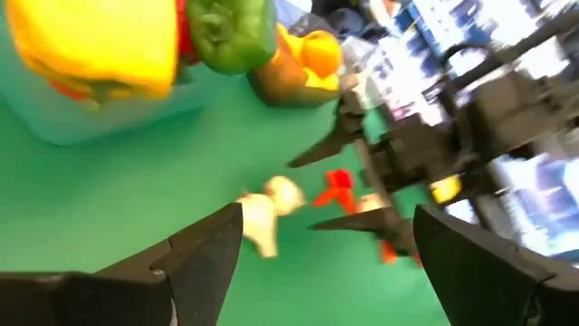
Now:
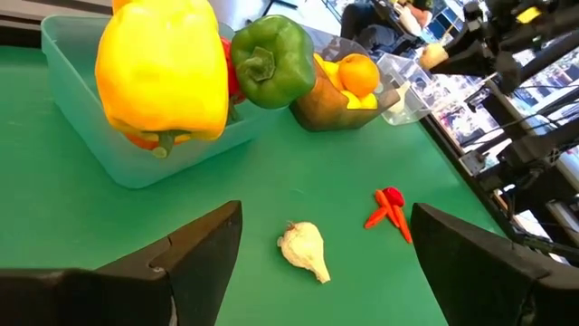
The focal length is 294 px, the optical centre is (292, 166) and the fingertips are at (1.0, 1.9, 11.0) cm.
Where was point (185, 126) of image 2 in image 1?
[123, 77]
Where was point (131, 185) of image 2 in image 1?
[56, 140]
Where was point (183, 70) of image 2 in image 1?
[122, 11]
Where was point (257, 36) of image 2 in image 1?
out of view
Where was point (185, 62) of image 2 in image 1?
[124, 2]
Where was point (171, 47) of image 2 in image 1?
out of view
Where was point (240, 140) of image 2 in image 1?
[190, 105]
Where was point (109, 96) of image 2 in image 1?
[25, 30]
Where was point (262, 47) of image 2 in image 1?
[221, 4]
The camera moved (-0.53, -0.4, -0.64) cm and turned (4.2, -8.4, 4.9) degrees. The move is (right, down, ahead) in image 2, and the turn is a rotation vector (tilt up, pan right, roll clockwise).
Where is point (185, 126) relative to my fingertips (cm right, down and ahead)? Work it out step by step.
Match in image 1: (123, 77)
Lens distortion: small, but the shift is too small to rely on once the turn is undone
Depth: about 16.5 cm
Right of the camera = (x - centre x) * depth / focal length = (185 - 292) * 16.5 / 294 = -6.0 cm
Down from the camera = (y - centre y) * depth / focal length = (126 - 166) * 16.5 / 294 = -2.2 cm
Offset = (right, down, depth) - fingertips = (-6.0, -2.2, 16.5) - (1.0, 1.9, 11.0) = (-7.0, -4.1, 5.5) cm
Between the fingers? no
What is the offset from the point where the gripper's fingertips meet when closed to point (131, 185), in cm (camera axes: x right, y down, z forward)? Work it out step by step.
Match in image 1: (56, 140)
Lens distortion: small, but the shift is too small to rely on once the turn is undone
Depth: about 22.8 cm
Right of the camera = (x - centre x) * depth / focal length = (131 - 292) * 22.8 / 294 = -12.5 cm
Down from the camera = (y - centre y) * depth / focal length = (185 - 166) * 22.8 / 294 = 1.5 cm
Offset = (right, down, depth) - fingertips = (-12.5, 1.5, 22.8) - (1.0, 1.9, 11.0) = (-13.5, -0.4, 11.8) cm
Between the fingers? no
